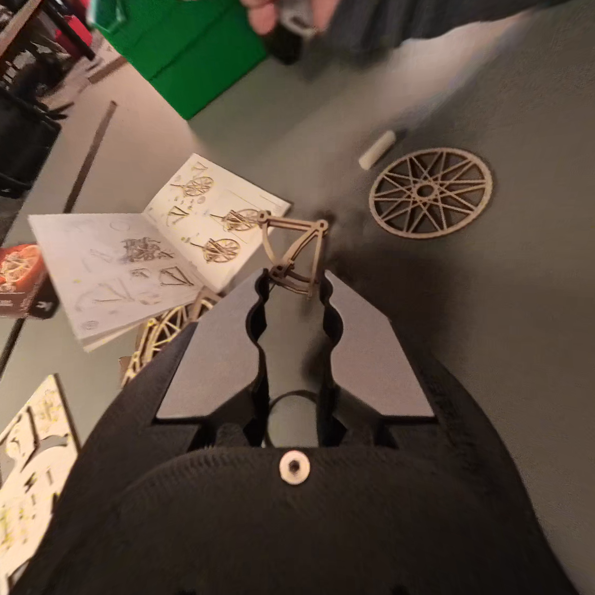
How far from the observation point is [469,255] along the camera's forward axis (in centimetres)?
13.5

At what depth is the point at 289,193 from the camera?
20.1 centimetres

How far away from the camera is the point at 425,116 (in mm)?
176

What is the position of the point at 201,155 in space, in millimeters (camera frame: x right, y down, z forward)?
(-103, -153, 269)

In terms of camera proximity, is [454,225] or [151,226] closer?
[454,225]

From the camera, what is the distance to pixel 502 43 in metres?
0.171

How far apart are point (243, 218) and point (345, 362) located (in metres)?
0.170

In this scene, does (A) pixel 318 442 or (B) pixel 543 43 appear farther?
(B) pixel 543 43

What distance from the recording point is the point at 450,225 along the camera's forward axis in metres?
0.144

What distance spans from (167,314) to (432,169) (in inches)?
8.31

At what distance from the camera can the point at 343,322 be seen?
95mm

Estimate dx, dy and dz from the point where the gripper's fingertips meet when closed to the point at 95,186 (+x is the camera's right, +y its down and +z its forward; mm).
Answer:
(-279, -138, 192)

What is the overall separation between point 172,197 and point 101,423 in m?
0.254

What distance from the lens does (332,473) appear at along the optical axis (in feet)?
0.162

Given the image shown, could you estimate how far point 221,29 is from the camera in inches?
9.87

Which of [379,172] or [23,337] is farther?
[23,337]

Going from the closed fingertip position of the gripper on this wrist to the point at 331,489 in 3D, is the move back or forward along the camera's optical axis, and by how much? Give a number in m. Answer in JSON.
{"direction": "back", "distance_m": 0.105}

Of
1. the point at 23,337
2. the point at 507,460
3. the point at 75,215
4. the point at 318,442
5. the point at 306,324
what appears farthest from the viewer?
the point at 23,337

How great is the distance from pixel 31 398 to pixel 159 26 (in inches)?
14.49

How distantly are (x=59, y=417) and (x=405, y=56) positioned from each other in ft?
1.358

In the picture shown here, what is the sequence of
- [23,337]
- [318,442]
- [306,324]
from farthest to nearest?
[23,337], [306,324], [318,442]

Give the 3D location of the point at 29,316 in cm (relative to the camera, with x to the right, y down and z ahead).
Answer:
(-27.9, 2.0, 26.0)

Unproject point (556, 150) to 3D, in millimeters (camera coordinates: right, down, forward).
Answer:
(141, -80, 136)

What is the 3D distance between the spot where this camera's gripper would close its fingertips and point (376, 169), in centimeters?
9.7

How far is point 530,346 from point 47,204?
589 millimetres

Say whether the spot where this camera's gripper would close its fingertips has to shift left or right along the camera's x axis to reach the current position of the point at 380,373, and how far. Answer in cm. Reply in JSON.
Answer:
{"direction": "right", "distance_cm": 2.5}

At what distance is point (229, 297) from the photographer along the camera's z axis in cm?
10.8
